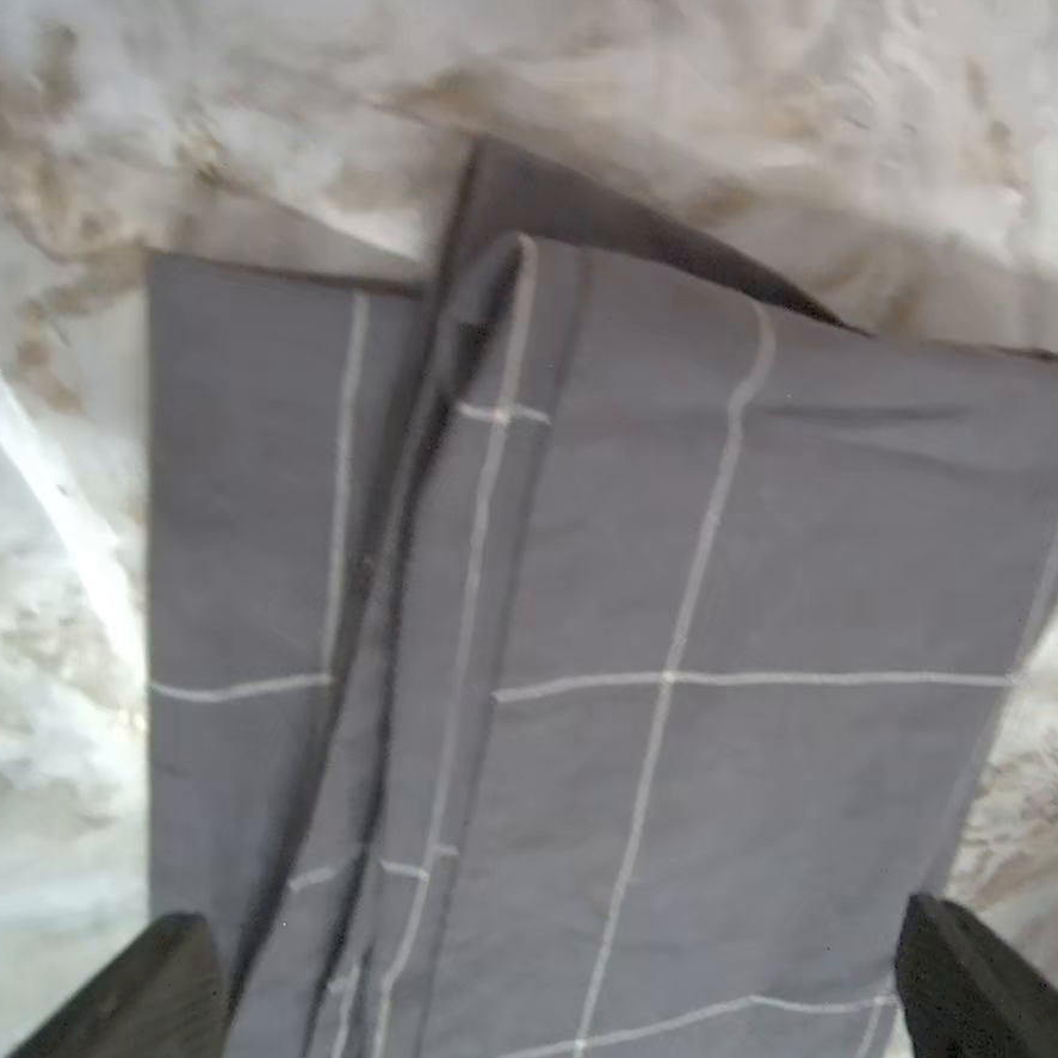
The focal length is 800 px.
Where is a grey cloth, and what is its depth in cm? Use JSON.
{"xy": [610, 557], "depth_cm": 14.7}
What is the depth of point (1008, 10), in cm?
15.4
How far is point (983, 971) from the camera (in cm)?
7.8
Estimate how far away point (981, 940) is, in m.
0.082
